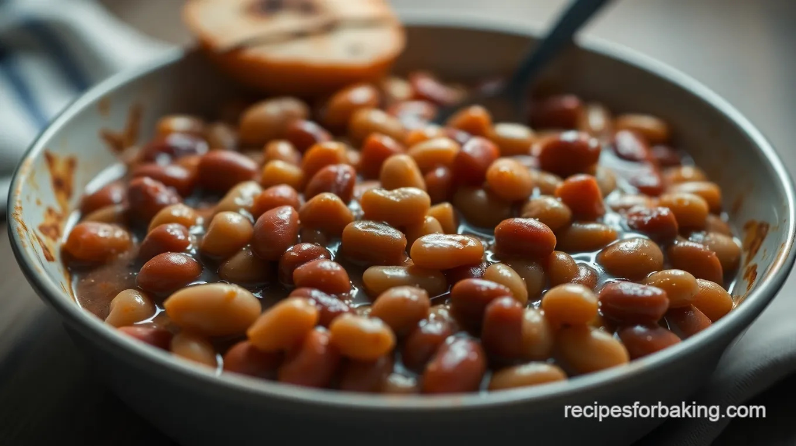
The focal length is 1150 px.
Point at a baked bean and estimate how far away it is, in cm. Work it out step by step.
Location: (213, 309)
Edges: (163, 307), (260, 311)
Size in the image = √((260 - 163)² + (311 - 307)²) = 97 px
Real size ≈ 1.9 cm
Depth = focal length × real size / size in the image = 1150 × 1.9 / 97 = 22.5 cm
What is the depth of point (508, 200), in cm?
26.4
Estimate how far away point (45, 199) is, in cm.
27.1
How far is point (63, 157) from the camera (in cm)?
28.4
